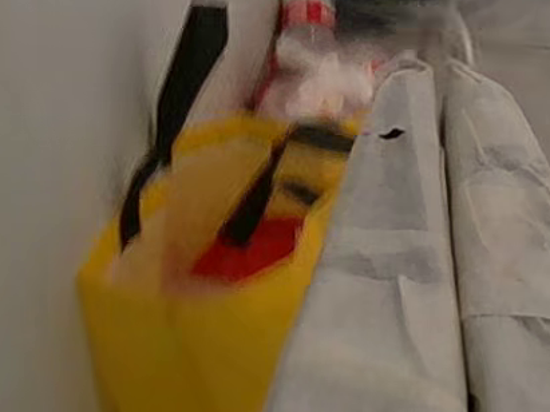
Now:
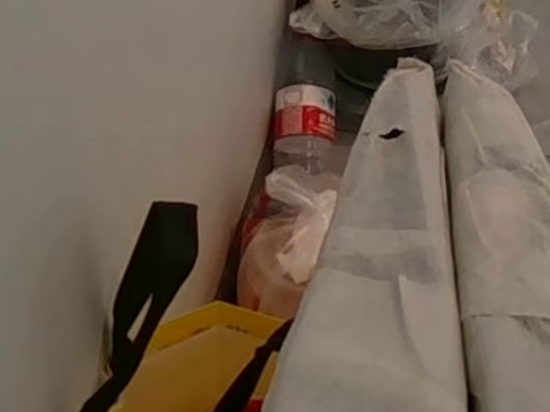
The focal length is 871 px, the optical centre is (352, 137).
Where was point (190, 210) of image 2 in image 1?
[221, 13]
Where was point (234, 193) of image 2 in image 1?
[248, 63]
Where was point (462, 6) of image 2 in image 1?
out of view
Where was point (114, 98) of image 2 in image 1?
out of view
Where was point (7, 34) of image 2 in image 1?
out of view
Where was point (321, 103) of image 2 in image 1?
out of view
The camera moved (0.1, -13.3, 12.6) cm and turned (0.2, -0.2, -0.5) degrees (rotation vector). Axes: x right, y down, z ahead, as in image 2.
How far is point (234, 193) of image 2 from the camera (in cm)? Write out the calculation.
Match in image 1: (248, 63)
Lens distortion: small
Corrected for the turn = (248, 63) rotated by (-0.2, 0.2, 0.5) degrees = (252, 65)
Disparity in y = 65 - 193 = -128 px
Pixels from centre = 65 - 137 = -72 px
Depth = (focal length * move down - pixels from centre * move ahead) / disparity = (871 * (-13.3) - (-72) * 12.6) / (-128) = (-11584.3 - (-907.2)) / (-128) = -10677.1 / (-128) = 83.4 cm
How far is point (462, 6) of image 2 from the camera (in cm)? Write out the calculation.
Match in image 1: out of view, so can't triangulate
Depth ≈ 90.0 cm
